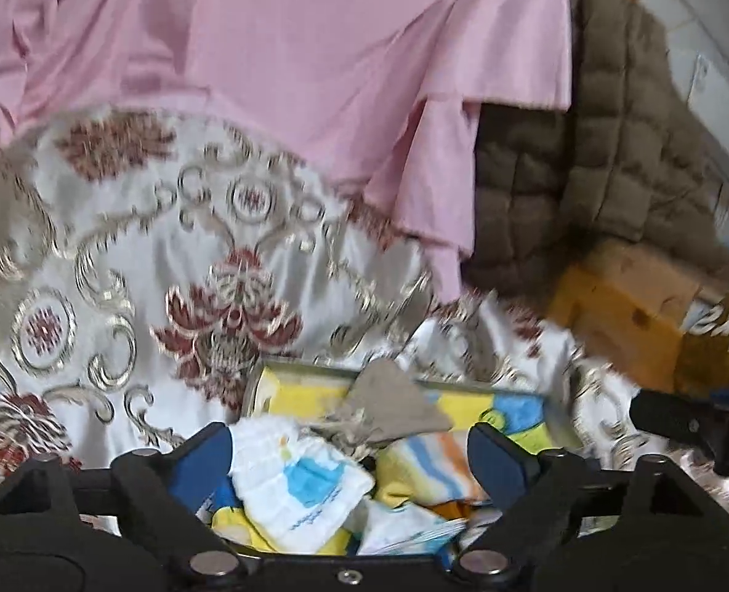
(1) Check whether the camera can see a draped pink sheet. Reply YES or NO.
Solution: YES
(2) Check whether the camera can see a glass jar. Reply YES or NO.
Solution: NO
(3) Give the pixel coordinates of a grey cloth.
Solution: [394, 410]
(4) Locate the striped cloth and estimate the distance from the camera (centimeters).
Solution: [428, 465], 32.8 cm
